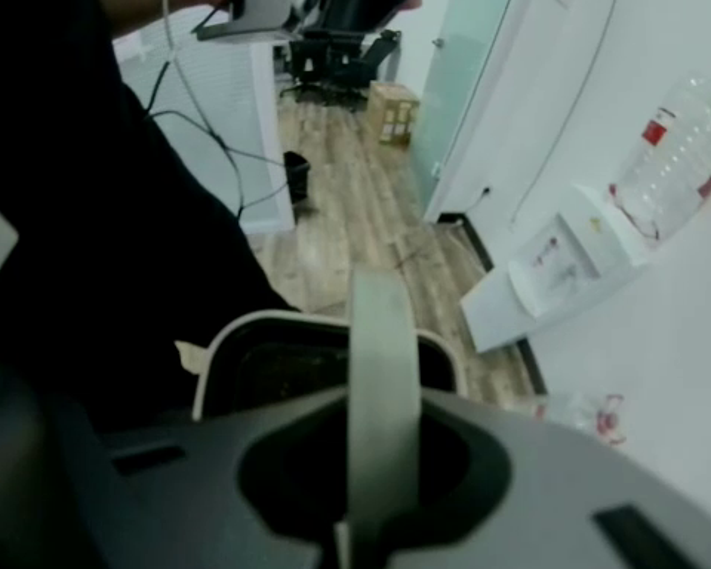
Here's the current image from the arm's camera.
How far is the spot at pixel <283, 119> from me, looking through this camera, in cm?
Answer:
about 214.4 cm
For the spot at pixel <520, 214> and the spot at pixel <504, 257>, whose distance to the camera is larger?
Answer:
the spot at pixel <504, 257>
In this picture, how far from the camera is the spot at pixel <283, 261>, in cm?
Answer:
about 120.4 cm
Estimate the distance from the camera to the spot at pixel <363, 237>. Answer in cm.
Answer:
about 132.7 cm
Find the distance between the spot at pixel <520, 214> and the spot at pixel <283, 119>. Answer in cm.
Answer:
about 256.6 cm
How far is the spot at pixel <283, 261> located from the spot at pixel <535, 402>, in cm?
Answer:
about 142.9 cm
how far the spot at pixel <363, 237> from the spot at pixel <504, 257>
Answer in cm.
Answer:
about 82.8 cm
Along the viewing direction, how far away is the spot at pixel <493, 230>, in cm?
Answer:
about 113.2 cm
